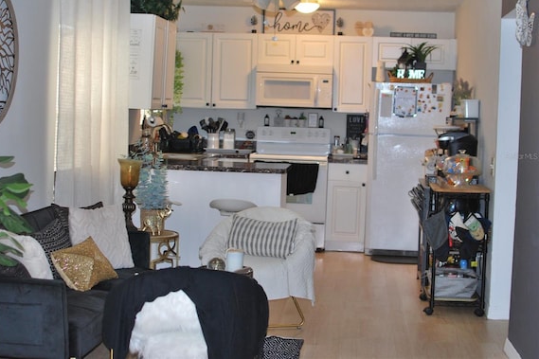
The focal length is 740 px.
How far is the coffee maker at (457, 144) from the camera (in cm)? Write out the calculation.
Endpoints: (437, 142), (477, 143)
Physical span ≈ 32.3 cm
Span in pixels = √((477 − 437)² + (143 − 142)²) = 40 px
Distance = focal length × physical span ÷ span in pixels = 740 × 32.3 ÷ 40 = 597.5 cm
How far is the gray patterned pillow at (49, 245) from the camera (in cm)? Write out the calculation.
Endpoints: (37, 232), (61, 279)
Physical span ≈ 30.4 cm
Span in pixels = √((61 − 37)² + (279 − 232)²) = 53 px
Distance = focal length × physical span ÷ span in pixels = 740 × 30.4 ÷ 53 = 424.5 cm
